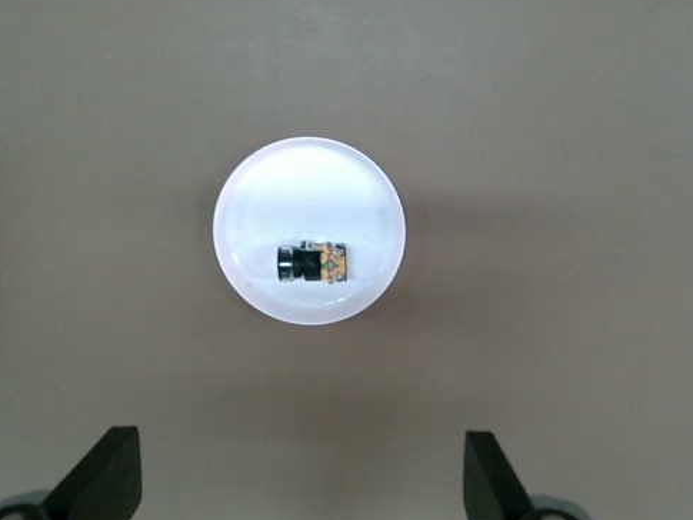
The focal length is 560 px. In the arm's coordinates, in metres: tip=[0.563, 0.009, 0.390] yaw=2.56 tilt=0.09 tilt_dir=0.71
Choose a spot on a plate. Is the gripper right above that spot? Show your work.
Plate: at (309, 192)
Going straight down, the gripper lands at: (338, 225)
Gap right in the picture ≈ -0.028 m
Gap up in the picture ≈ 0.033 m
Picture right, in the arm's axes = (cos(yaw), sin(yaw)) = (cos(2.56), sin(2.56)) = (-0.836, 0.549)
Picture up, in the arm's axes = (-sin(yaw), cos(yaw)) = (-0.549, -0.836)
Move = gap right · picture right + gap up · picture up = -0.028 · (-0.836, 0.549) + 0.033 · (-0.549, -0.836) = (0.005, -0.043) m
Goal = tip + move = (0.563, 0.009) + (0.005, -0.043) = (0.568, -0.034) m
Length of the move = √(0.005² + (-0.043)²) = 0.043 m
Lined up (within 0.02 m)? 0.043 ≥ 0.02, so no
